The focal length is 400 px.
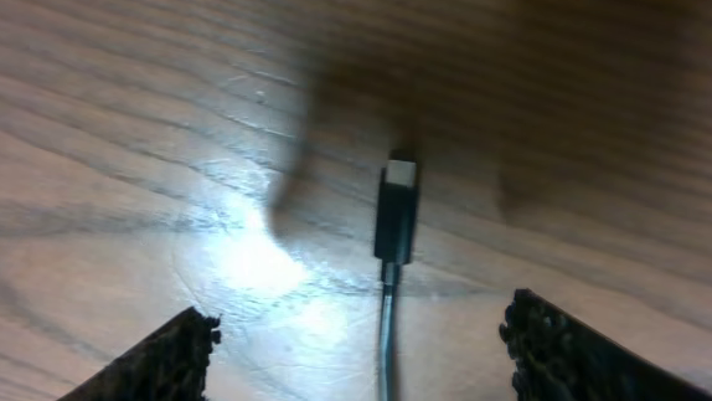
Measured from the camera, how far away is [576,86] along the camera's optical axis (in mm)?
109

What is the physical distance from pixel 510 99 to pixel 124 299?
14.1cm

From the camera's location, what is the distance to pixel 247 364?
144mm

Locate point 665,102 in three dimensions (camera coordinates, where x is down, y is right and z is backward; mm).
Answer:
(-26, 83, -110)

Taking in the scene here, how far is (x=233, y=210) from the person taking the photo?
12.5 cm

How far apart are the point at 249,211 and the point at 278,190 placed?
12 mm

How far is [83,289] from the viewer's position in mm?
138

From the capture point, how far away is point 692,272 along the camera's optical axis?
0.408 ft

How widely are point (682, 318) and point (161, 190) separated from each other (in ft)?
0.553

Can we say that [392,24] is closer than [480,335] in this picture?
Yes

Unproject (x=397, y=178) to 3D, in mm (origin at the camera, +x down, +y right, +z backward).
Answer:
(-6, 12, -117)

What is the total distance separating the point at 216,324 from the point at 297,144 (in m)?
0.071

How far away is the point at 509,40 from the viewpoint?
10.6cm

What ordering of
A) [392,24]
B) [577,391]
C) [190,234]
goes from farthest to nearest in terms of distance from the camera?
[190,234] → [392,24] → [577,391]

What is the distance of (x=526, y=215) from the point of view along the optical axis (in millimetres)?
121

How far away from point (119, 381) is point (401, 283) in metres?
0.085

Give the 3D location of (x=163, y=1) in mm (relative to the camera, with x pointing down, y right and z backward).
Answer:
(-55, -53, -107)

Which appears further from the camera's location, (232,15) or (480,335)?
(480,335)

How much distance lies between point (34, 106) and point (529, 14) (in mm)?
145

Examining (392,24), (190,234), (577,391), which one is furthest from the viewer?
(190,234)

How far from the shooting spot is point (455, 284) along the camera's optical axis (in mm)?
130

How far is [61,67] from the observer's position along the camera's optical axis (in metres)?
0.114

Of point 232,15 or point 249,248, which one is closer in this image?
point 232,15
